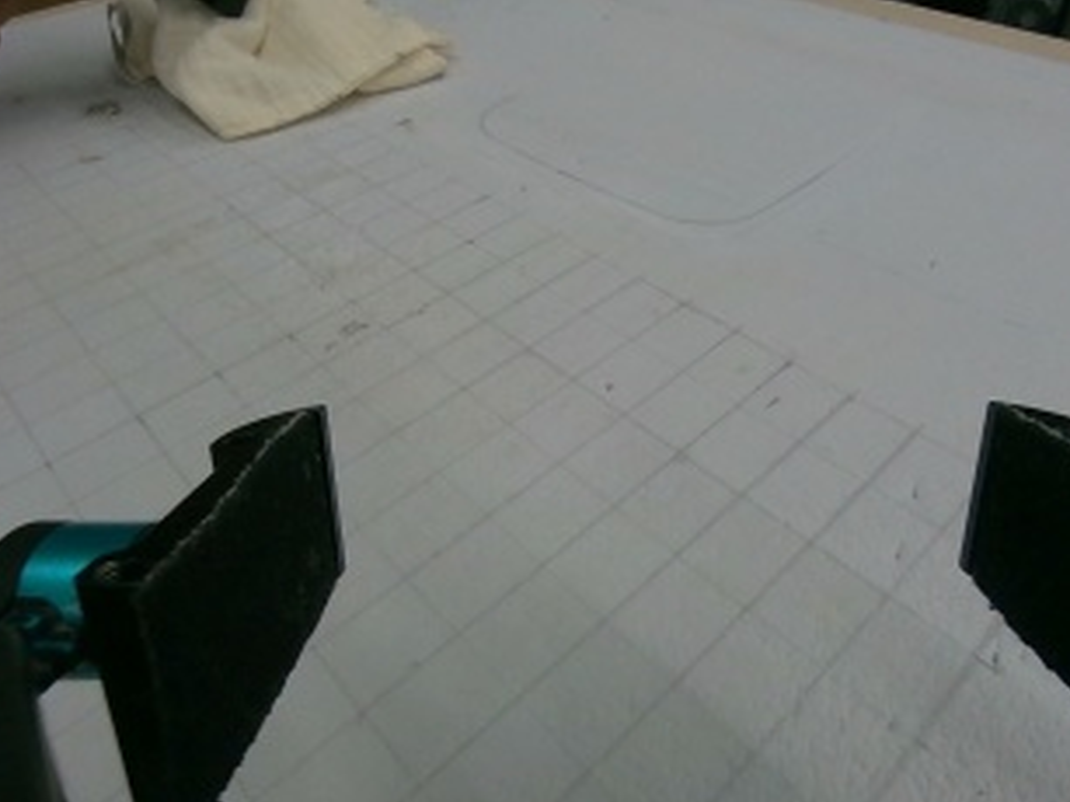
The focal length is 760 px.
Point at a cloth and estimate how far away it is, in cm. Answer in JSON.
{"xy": [259, 67], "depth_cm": 34.7}
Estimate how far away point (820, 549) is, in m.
0.17
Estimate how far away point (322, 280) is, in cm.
25.3
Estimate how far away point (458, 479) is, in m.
0.19
